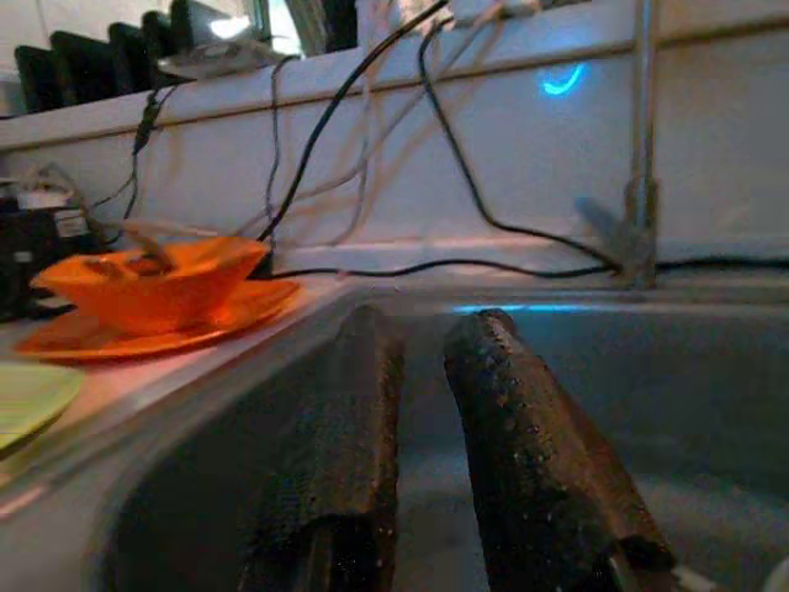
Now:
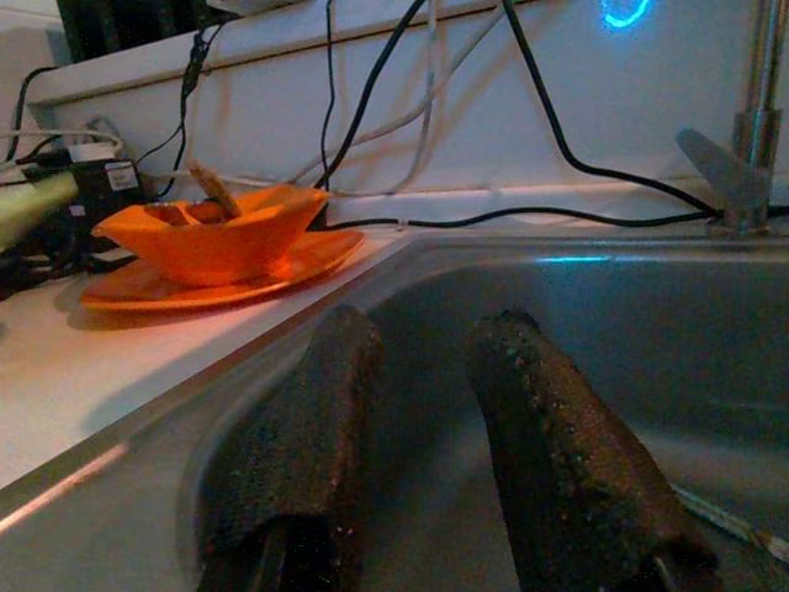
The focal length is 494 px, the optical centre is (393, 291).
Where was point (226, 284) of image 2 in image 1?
[164, 332]
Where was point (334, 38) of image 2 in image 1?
[279, 103]
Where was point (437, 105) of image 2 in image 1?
[372, 165]
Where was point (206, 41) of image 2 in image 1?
[159, 101]
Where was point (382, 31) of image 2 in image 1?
[323, 98]
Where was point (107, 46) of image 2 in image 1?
[64, 99]
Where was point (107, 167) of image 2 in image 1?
[57, 214]
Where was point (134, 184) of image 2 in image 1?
[84, 231]
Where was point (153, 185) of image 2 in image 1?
[103, 232]
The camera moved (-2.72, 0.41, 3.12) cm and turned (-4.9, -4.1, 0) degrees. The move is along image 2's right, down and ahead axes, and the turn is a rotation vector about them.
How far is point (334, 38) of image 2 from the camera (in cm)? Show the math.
In image 1: (279, 103)
Lens distortion: small
Corrected for the turn = (279, 103) rotated by (4.9, 4.1, 0) degrees = (312, 56)
Disparity in x = 312 − 334 = -22 px
Pixels from centre = 312 − 393 = -81 px
Depth = (focal length × move right − pixels from centre × move ahead) ÷ disparity = (494 × (-2.72) − (-81) × 3.12) ÷ (-22) = (-1343.68 − (-252.72)) ÷ (-22) = -1090.96 ÷ (-22) = 49.6 cm
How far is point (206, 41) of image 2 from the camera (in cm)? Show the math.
In image 1: (159, 101)
Lens distortion: small
Corrected for the turn = (159, 101) rotated by (4.9, 4.1, 0) degrees = (193, 58)
Disparity in y = 58 − 41 = 17 px
Pixels from centre = 58 − 291 = -233 px
Depth = (focal length × move down − pixels from centre × move ahead) ÷ disparity = (494 × 0.41 − (-233) × 3.12) ÷ 17 = (202.54 − (-726.96)) ÷ 17 = 929.5 ÷ 17 = 54.7 cm
